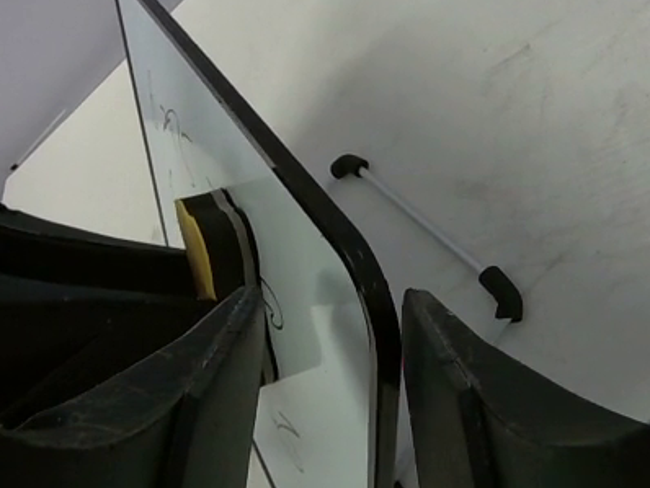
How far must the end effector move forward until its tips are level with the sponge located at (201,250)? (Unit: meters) approx. 0.044 meters
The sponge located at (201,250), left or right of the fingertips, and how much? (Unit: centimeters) 4.0 centimeters to the left
